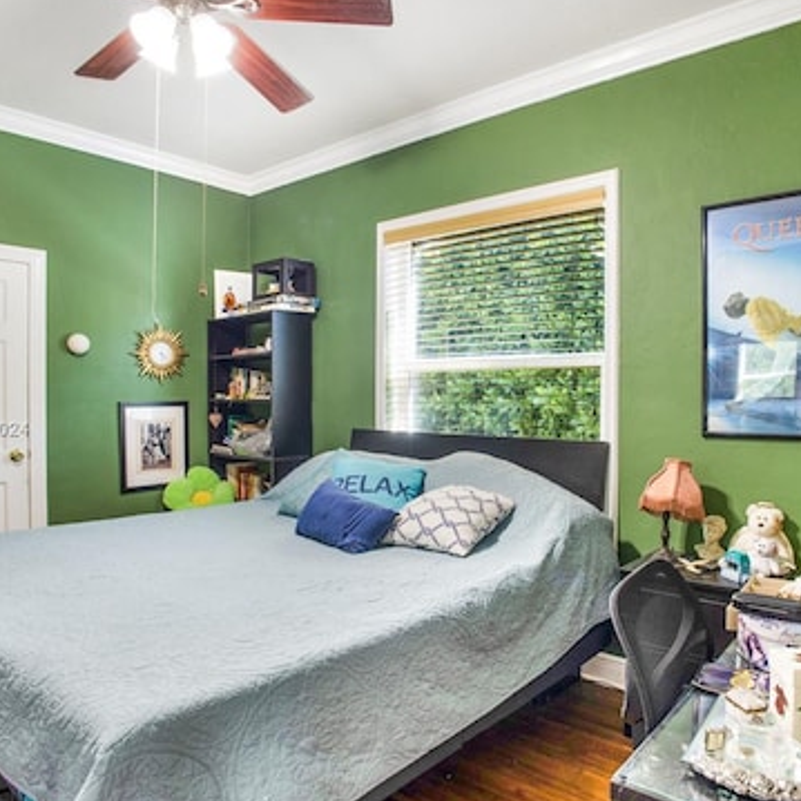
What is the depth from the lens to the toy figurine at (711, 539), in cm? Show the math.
Opposite edges: (720, 515), (705, 564)
Actual size across the line of sight ≈ 21.0 cm
Size in the image = sqrt((720 - 705)^2 + (564 - 515)^2) = 51 px
Focal length ≈ 650 px
Distance from the camera = focal length * actual size / size in the image = 650 * 21.0 / 51 = 267.6 cm
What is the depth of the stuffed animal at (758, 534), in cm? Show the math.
Opposite edges: (763, 501), (763, 576)
Actual size across the line of sight ≈ 29.0 cm
Size in the image = 576 - 501 = 75 px
Distance from the camera = focal length * actual size / size in the image = 650 * 29.0 / 75 = 251.3 cm
